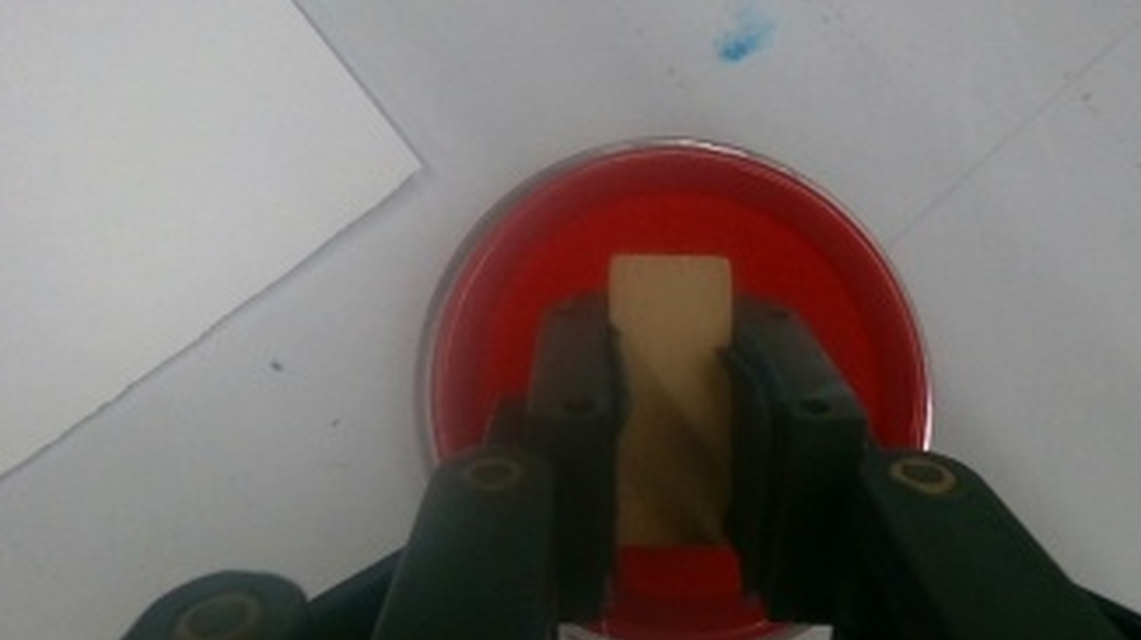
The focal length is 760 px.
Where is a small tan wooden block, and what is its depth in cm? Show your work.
Position in the image: (666, 292)
Edges: (670, 257), (670, 543)
Size in the image = 543 - 257 = 286 px
True size ≈ 3.5 cm
Distance = focal length · true size / size in the image = 760 · 3.5 / 286 = 9.3 cm
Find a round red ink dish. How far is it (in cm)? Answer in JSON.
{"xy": [659, 197], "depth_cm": 12.1}
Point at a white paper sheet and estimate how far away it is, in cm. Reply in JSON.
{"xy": [131, 141], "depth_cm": 12.5}
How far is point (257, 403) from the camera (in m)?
0.122
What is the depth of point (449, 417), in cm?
11.1
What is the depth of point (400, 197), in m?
0.129
